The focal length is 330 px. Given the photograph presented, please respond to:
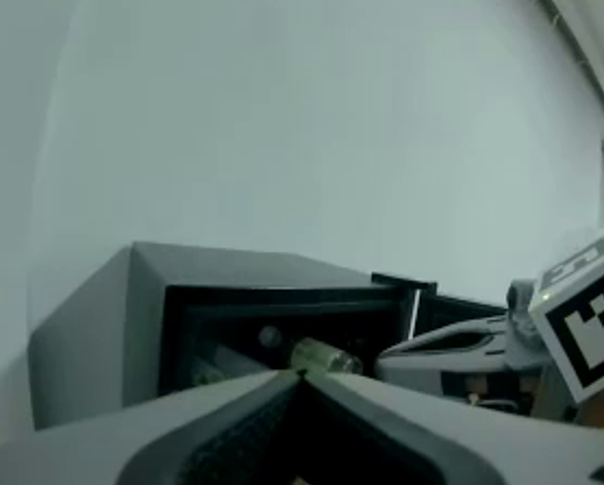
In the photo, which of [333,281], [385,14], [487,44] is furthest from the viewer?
[487,44]

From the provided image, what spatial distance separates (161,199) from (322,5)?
0.647 metres

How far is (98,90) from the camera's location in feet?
1.655

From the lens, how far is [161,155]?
59.3cm

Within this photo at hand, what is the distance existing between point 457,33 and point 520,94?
0.625 meters

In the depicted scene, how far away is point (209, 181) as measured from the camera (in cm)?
65.5

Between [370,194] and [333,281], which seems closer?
[333,281]

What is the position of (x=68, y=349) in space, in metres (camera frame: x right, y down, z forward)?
(-0.442, 0.212, 0.539)

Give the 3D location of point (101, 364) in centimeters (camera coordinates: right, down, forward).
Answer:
(-39.5, 24.8, 57.8)

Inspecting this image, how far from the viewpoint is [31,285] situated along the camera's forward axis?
19.29 inches

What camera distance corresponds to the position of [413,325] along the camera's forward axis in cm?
48.0

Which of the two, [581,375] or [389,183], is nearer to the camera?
[581,375]

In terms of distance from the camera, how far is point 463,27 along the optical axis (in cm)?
109.4

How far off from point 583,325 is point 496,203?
140.6cm

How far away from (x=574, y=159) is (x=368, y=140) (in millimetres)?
2266

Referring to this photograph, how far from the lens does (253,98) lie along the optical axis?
0.680 m

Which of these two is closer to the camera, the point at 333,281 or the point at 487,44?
the point at 333,281

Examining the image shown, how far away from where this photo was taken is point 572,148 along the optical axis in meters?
2.003

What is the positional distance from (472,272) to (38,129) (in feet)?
4.773

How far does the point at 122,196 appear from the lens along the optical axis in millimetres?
564

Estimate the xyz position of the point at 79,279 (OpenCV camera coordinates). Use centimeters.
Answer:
(-41.1, 7.5, 54.0)

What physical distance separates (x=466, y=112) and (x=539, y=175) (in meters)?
0.886

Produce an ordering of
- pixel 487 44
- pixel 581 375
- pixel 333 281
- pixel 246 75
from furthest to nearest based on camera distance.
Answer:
pixel 487 44 → pixel 246 75 → pixel 333 281 → pixel 581 375
